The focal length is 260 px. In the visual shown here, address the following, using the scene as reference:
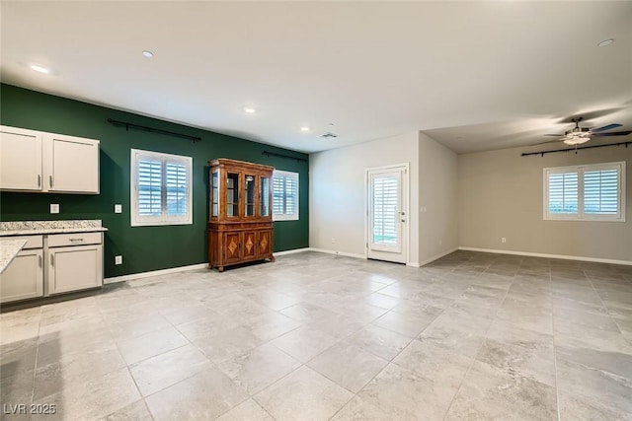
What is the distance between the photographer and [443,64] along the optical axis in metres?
2.83

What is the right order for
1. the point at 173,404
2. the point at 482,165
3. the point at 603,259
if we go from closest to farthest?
the point at 173,404, the point at 603,259, the point at 482,165

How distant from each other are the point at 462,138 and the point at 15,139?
24.7ft

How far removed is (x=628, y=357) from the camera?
2092 mm

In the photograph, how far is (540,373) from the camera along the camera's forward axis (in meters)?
1.90

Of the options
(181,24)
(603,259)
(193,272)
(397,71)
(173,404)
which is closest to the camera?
(173,404)

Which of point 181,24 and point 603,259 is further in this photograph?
point 603,259

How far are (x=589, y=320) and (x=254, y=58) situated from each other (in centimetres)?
455

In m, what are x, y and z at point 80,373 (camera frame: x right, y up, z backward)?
(-1.70, -1.18, -1.88)

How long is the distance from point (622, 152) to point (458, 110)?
4537 millimetres

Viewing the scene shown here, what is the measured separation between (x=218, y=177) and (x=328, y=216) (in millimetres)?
3087

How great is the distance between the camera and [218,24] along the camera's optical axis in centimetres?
225

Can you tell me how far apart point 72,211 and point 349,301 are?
13.7 feet

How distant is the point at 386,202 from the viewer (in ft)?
19.1

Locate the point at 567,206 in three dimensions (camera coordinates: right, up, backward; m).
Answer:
(5.94, 0.09, -6.12)

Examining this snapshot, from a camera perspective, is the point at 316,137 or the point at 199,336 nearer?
the point at 199,336

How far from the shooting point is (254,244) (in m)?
5.52

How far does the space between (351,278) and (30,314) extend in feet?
13.6

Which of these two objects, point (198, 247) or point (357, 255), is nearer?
point (198, 247)

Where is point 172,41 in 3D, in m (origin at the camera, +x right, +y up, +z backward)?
(-1.37, 1.62, -2.48)

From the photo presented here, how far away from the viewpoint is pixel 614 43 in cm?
245

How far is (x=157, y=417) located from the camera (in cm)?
148

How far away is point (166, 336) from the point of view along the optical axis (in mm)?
2420
